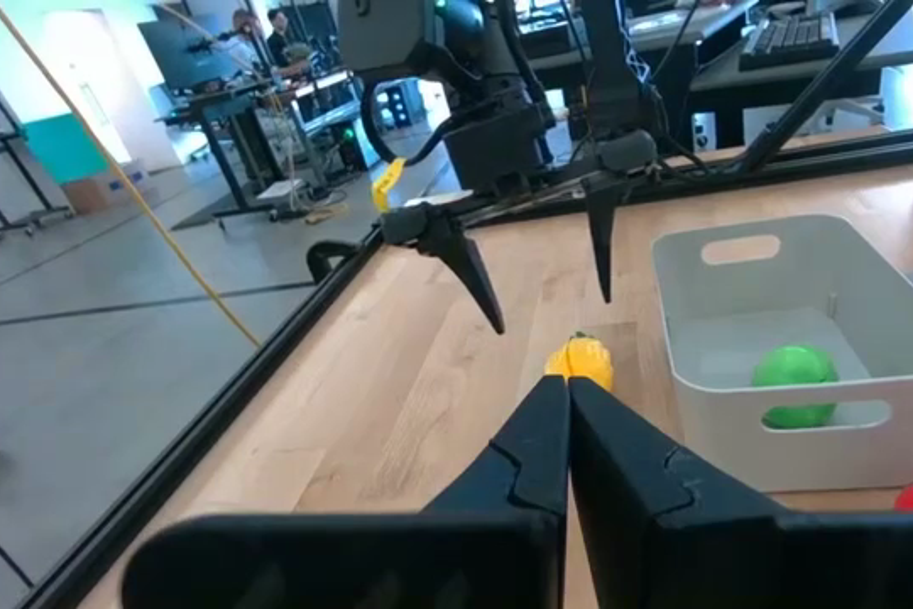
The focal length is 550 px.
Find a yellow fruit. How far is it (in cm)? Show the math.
Position in the image: (580, 357)
Edges: (556, 351), (610, 365)
Size in pixels = √((610 − 556)² + (365 − 351)²) = 56 px
Actual size ≈ 3.8 cm
Distance = focal length × actual size / size in pixels = 550 × 3.8 / 56 = 37.3 cm
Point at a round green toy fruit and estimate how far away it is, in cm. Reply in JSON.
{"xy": [795, 364], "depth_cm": 31.4}
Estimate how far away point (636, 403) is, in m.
0.388
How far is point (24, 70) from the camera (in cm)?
466.1
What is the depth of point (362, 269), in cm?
71.7
